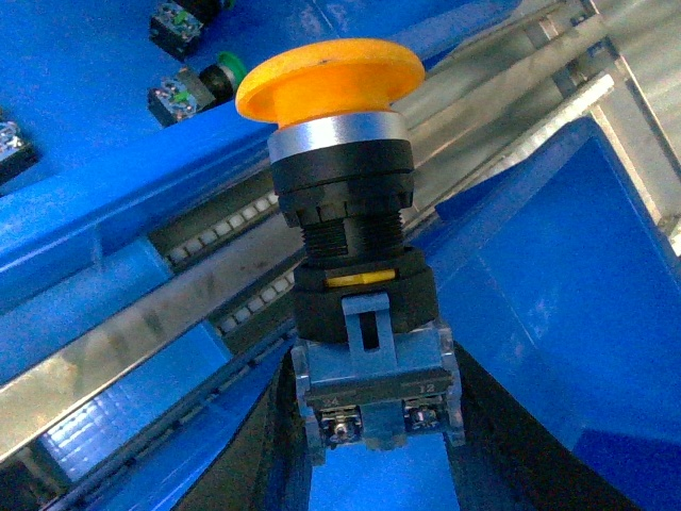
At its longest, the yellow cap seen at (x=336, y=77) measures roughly 3.5 cm.
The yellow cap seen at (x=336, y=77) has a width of 1.2 cm.
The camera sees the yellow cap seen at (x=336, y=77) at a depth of 7.6 cm.
